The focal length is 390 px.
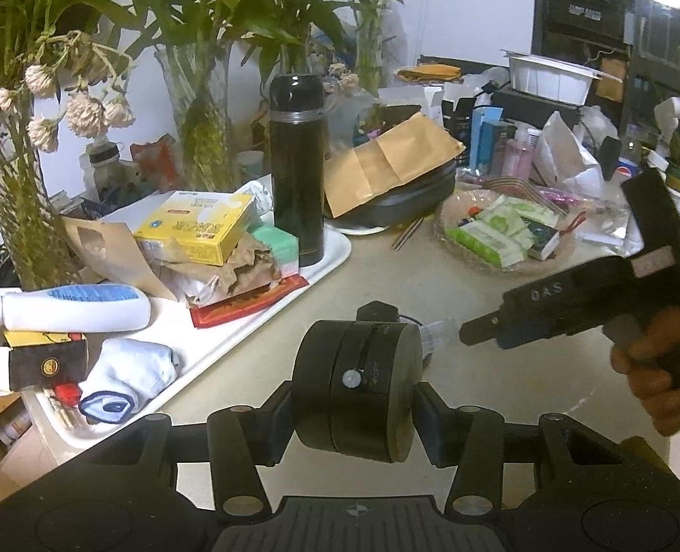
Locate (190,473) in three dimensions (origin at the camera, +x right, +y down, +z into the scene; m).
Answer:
(-0.122, 0.155, 0.265)

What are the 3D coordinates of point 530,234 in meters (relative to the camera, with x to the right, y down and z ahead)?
(0.262, -0.061, 0.490)

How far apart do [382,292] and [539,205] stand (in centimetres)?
34.8

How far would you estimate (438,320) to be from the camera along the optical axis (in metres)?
0.417

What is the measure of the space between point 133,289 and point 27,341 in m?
0.140

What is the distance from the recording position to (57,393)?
297mm

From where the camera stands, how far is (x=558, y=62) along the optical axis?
0.684 meters

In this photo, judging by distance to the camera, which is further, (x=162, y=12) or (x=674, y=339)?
(x=162, y=12)

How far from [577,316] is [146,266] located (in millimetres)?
389

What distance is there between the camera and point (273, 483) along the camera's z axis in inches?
10.35

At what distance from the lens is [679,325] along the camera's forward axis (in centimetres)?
16.3

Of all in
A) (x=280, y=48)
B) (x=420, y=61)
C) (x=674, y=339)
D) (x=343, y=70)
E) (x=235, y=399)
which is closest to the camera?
(x=674, y=339)

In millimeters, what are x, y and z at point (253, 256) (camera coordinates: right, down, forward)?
(-86, -20, 382)

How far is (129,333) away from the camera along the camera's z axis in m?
0.387

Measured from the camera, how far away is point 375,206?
1.726 ft

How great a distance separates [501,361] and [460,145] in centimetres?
28.3

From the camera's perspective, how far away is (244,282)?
1.272 ft

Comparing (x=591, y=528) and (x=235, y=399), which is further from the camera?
(x=235, y=399)

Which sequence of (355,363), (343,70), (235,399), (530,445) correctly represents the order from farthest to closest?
1. (343,70)
2. (235,399)
3. (355,363)
4. (530,445)

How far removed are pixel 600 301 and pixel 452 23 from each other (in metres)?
1.425

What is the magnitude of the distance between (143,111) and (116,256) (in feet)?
1.987

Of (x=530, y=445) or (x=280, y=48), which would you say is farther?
(x=280, y=48)

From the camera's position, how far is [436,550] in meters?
0.046
